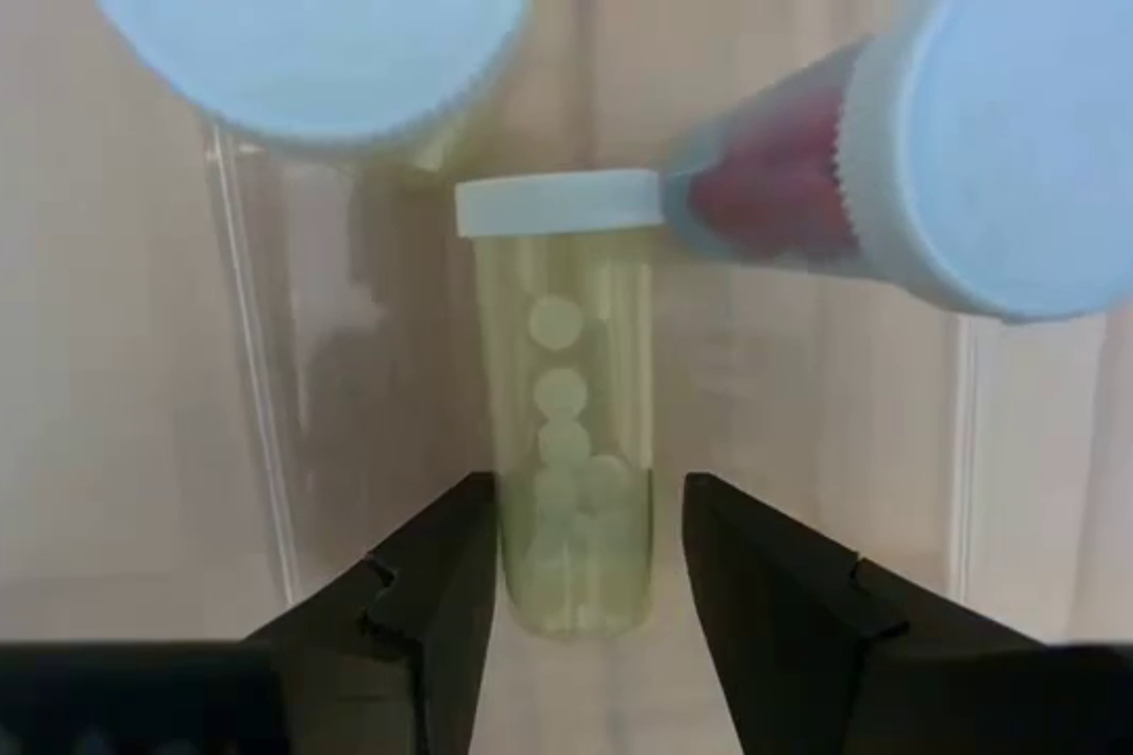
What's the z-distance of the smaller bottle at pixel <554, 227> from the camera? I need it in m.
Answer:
Around 0.078 m.
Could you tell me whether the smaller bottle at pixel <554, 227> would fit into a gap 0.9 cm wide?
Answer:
No.
